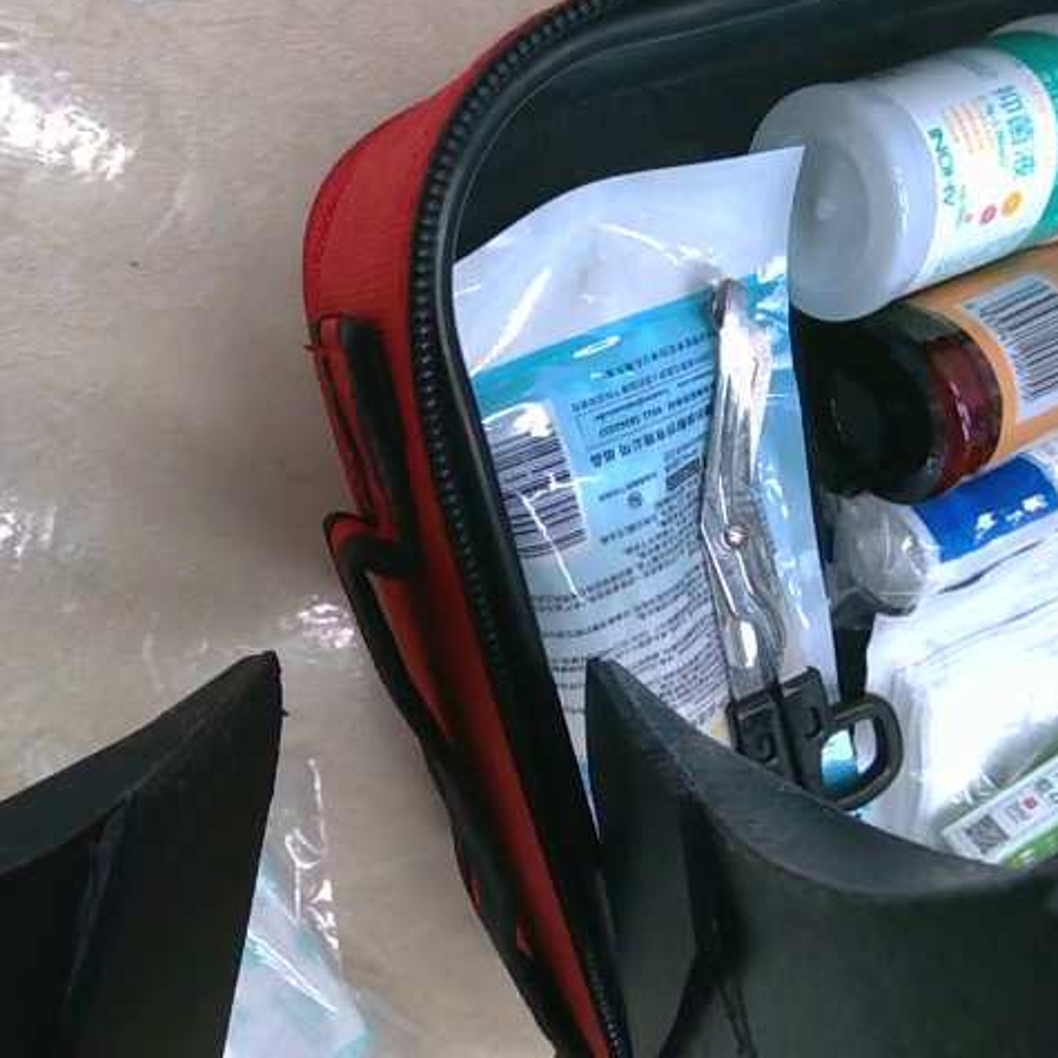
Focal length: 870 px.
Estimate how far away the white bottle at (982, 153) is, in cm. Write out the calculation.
Physical size ≈ 4.1 cm
Edges: (950, 51), (1013, 253)
Size in the image = √((1013 − 950)² + (253 − 51)²) = 212 px
Distance = focal length × physical size / size in the image = 870 × 4.1 / 212 = 16.8 cm
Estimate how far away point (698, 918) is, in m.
0.08
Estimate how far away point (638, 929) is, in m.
0.10
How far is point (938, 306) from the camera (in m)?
0.18
